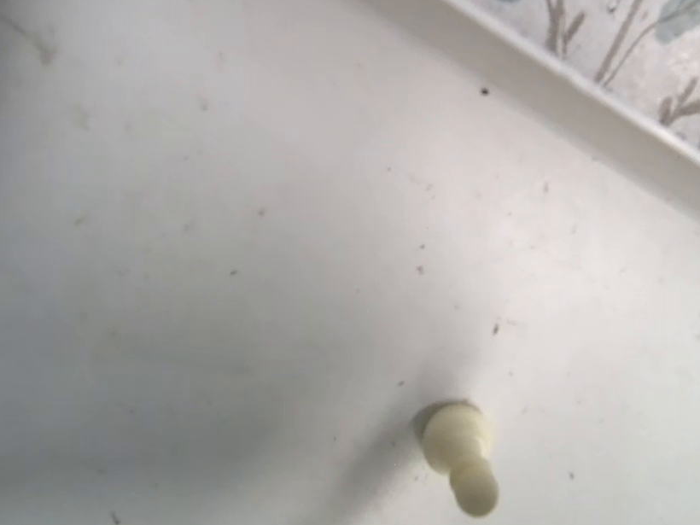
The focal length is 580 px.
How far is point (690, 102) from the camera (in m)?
0.112
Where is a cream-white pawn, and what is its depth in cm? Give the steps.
Pixel: (455, 440)
Endpoints: (454, 402), (464, 511)
Span in pixels = sqrt((464 - 454)**2 + (511 - 402)**2) = 109 px
Physical span ~ 2.2 cm
Depth = focal length * physical span / span in pixels = 580 * 2.2 / 109 = 11.7 cm
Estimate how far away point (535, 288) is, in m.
0.122
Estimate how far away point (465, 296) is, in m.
0.121
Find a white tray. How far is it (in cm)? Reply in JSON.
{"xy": [102, 191], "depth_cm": 10.8}
